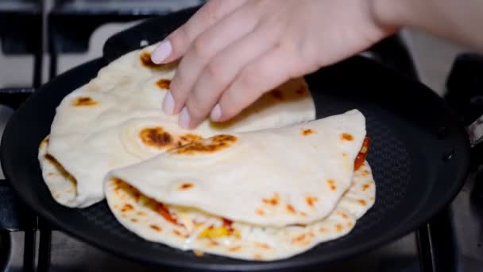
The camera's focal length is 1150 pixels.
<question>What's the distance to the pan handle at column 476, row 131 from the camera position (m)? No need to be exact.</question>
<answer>About 0.69 metres</answer>
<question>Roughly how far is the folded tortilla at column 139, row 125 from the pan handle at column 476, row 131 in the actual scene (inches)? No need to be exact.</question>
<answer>About 8 inches</answer>
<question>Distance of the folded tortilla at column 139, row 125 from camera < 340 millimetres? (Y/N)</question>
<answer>N</answer>
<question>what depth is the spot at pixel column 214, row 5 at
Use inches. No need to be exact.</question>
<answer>About 27 inches</answer>
